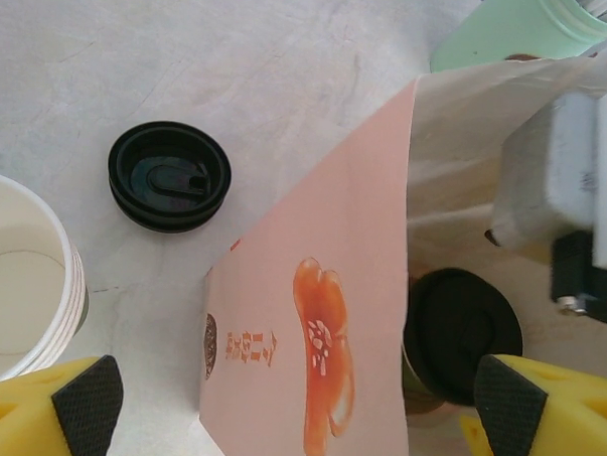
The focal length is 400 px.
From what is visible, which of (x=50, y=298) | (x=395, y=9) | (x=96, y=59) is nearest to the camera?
(x=50, y=298)

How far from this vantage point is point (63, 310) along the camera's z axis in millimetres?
147

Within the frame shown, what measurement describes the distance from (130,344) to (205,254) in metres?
0.089

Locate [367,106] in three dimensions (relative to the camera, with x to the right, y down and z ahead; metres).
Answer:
(0.069, -0.131, 0.426)

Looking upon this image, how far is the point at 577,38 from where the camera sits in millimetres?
355

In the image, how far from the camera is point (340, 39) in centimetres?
43.5

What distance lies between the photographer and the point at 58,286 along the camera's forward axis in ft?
0.785

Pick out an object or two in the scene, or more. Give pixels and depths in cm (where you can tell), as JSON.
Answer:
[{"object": "lidded coffee", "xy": [461, 348]}, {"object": "loose black lid", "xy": [170, 177], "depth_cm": 31.1}]

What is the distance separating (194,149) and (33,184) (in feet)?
0.404

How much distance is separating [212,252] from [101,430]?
0.248 m

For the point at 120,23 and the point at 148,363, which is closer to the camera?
the point at 148,363

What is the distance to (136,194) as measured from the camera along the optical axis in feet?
0.918

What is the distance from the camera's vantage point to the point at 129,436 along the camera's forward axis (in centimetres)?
27.6

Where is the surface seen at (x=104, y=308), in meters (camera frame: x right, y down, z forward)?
(-0.149, 0.060, 0.290)

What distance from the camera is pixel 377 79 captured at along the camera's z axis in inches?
17.34

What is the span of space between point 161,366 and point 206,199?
13.1 cm

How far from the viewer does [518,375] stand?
0.078 metres

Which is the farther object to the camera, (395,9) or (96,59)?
(395,9)
